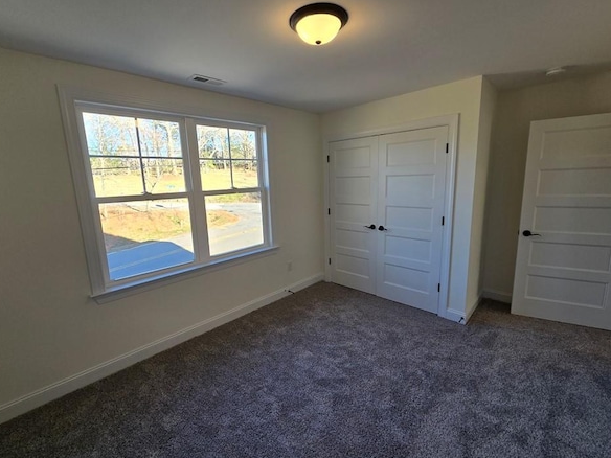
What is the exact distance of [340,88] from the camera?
2599 millimetres

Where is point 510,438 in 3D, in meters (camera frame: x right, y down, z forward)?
(1.15, 1.18, 1.59)

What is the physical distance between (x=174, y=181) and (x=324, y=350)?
2058mm

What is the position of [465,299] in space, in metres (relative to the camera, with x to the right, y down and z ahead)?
(1.60, 0.71, 2.81)

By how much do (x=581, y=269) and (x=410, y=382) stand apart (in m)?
2.09

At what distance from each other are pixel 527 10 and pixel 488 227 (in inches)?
92.5

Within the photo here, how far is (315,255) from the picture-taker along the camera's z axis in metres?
3.94

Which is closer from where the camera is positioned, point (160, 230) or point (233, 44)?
point (233, 44)

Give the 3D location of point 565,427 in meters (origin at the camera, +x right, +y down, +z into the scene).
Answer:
(1.51, 1.16, 1.67)

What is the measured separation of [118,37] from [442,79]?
2.52 m

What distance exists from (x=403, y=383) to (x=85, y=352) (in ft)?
7.89

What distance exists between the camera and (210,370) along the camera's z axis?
85.8 inches

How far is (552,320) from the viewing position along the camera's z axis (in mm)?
2846

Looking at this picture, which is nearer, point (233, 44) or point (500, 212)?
point (233, 44)

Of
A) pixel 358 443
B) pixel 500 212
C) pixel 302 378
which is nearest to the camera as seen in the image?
pixel 358 443

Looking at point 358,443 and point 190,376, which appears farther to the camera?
point 190,376

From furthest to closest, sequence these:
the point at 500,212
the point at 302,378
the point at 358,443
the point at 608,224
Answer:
1. the point at 500,212
2. the point at 608,224
3. the point at 302,378
4. the point at 358,443

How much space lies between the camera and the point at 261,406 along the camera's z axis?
72.3 inches

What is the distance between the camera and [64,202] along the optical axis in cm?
182

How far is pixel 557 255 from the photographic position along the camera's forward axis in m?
2.77

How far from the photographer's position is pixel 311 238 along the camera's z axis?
12.6 ft

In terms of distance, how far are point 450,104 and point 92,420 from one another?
12.4 ft

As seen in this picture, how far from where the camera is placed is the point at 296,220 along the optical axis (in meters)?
3.57
